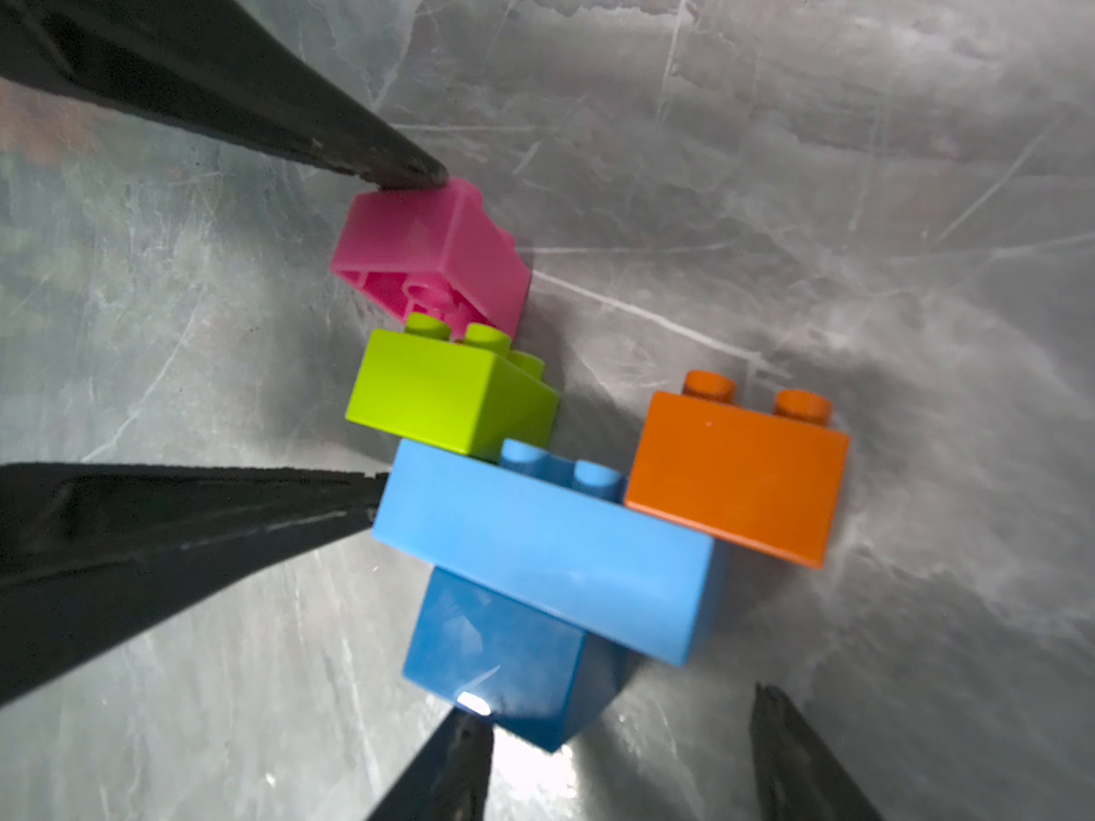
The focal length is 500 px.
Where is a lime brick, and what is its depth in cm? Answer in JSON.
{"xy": [458, 396], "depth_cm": 9.1}
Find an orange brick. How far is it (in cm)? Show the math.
Pixel: (735, 470)
Edges: (643, 432), (839, 488)
Size in the image = √((839 − 643)² + (488 − 432)²) = 204 px
Real size ≈ 2.9 cm
Distance = focal length × real size ÷ size in the image = 500 × 2.9 ÷ 204 = 7.1 cm
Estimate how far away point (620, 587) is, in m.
0.073
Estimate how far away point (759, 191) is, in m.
0.116
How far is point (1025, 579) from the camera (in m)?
0.087
